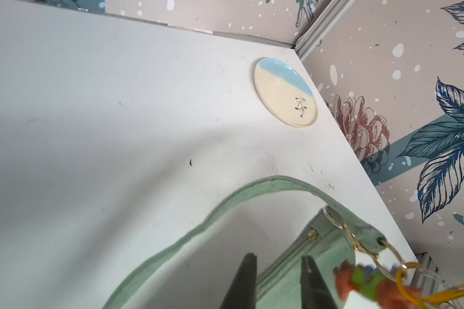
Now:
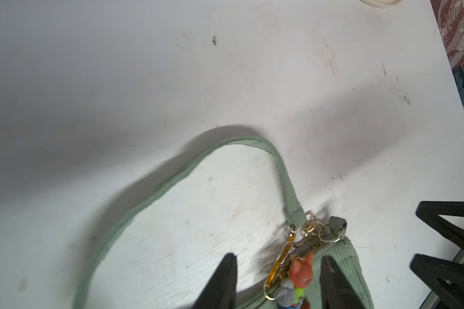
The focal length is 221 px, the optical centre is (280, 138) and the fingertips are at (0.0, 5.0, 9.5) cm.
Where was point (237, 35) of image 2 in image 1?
[205, 157]
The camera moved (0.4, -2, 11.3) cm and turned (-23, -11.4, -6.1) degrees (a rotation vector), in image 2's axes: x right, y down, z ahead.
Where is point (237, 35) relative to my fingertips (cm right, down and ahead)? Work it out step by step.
In image 1: (205, 157)
Lens distortion: small, but non-square pixels can throw off triangulation
Depth by eye ≈ 24.7 cm
Right of the camera ≈ -4.9 cm
Down from the camera ≈ -10.8 cm
From the fingertips = (right, down, depth) - fingertips = (-4.9, -10.8, 24.7) - (0.0, 5.0, 9.5) = (-4.9, -15.8, 15.2) cm
Between the fingers? no
